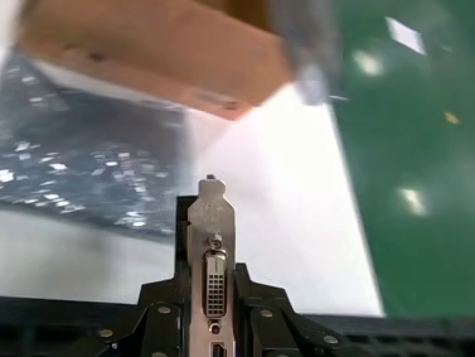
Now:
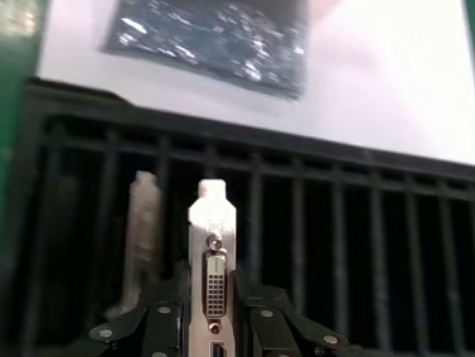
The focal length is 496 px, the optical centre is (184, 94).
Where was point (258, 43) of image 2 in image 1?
[141, 186]
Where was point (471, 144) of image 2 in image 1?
[360, 274]
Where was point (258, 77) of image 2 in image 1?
[142, 224]
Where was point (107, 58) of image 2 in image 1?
out of view
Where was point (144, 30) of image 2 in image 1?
[9, 178]
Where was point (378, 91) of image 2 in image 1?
[267, 227]
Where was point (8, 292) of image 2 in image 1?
out of view
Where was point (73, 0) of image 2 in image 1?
out of view
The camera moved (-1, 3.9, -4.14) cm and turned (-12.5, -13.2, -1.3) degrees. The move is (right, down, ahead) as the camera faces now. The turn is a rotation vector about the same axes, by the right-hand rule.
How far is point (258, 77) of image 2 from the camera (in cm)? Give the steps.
Same point in image 1: (142, 224)
Lens distortion: small
Corrected for the turn = (142, 224) rotated by (12.5, 13.2, 1.3) degrees = (255, 113)
Shift in y = 113 - 77 = 36 px
Pixels from centre = 113 - 94 = 19 px
Depth = (focal length * move down - pixels from centre * move ahead) / shift = (496 * 3.9 - 19 * (-4.14)) / 36 = (1934.4 - (-78.66)) / 36 = 2013.06 / 36 = 55.9 cm
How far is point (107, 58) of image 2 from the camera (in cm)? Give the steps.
Same point in image 1: out of view, so can't triangulate
Depth: about 52.2 cm
